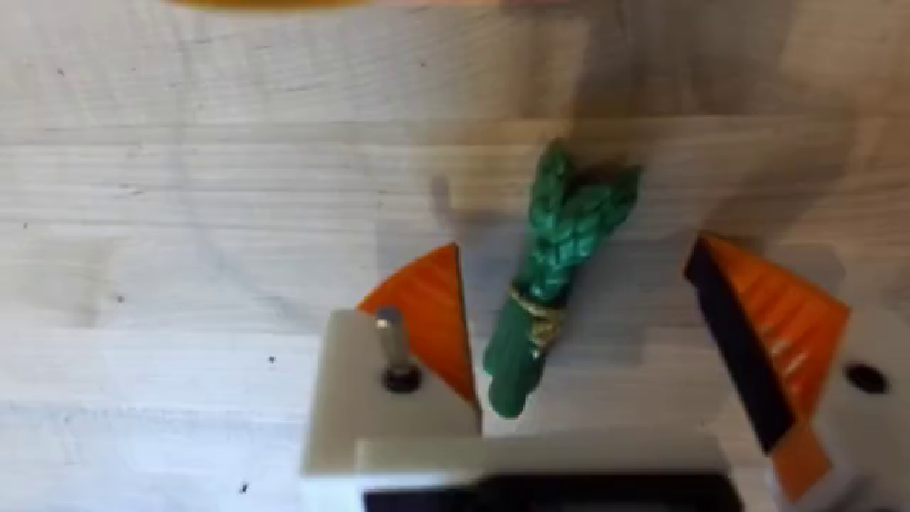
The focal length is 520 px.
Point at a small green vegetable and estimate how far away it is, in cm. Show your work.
Location: (548, 290)
Edge pixels: (510, 417), (590, 173)
Size in the image = sqrt((590 - 510)^2 + (417 - 173)^2) = 257 px
Real size: about 9.6 cm
Distance = focal length * real size / size in the image = 520 * 9.6 / 257 = 19.4 cm
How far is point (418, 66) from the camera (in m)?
0.18
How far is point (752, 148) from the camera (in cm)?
17.8
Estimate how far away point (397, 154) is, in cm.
19.5
